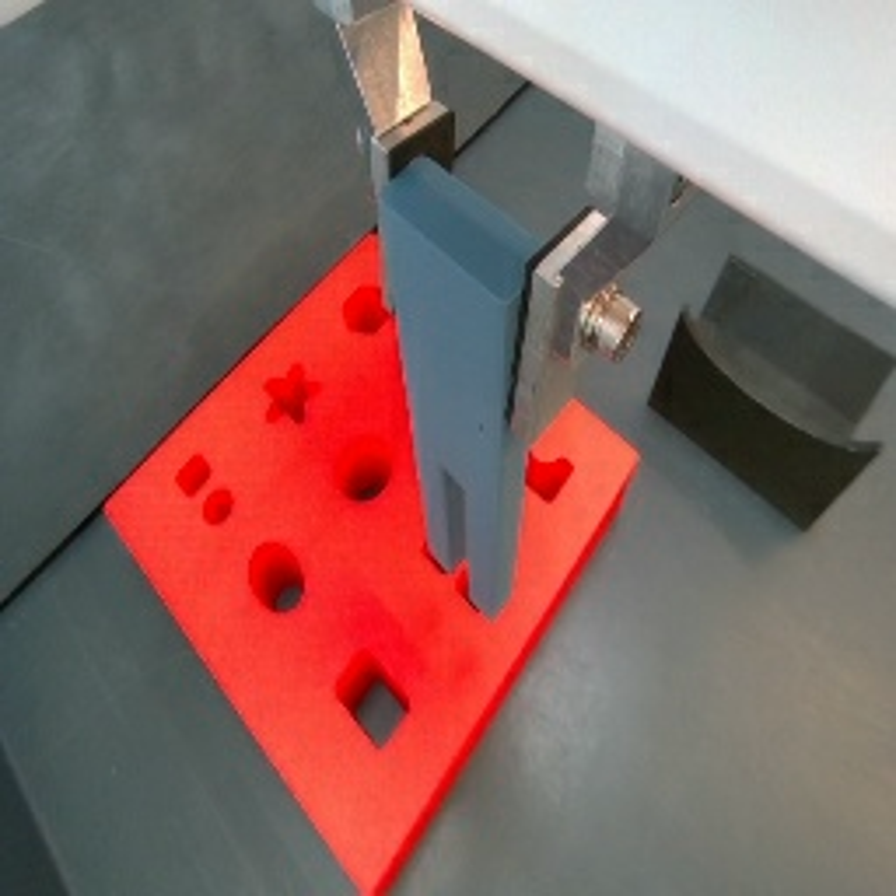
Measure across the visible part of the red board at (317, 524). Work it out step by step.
True size ≈ 23.0 cm
Edge pixels: (188, 420), (510, 679)
Apparent size = sqrt((510 - 188)^2 + (679 - 420)^2) = 413 px
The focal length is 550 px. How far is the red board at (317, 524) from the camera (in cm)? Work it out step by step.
Distance from the camera = focal length * true size / apparent size = 550 * 23.0 / 413 = 30.6 cm
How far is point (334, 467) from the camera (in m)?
0.331
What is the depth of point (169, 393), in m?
0.392
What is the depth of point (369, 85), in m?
0.127
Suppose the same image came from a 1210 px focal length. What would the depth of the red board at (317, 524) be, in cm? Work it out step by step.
Distance from the camera = focal length * true size / apparent size = 1210 * 23.0 / 413 = 67.4 cm
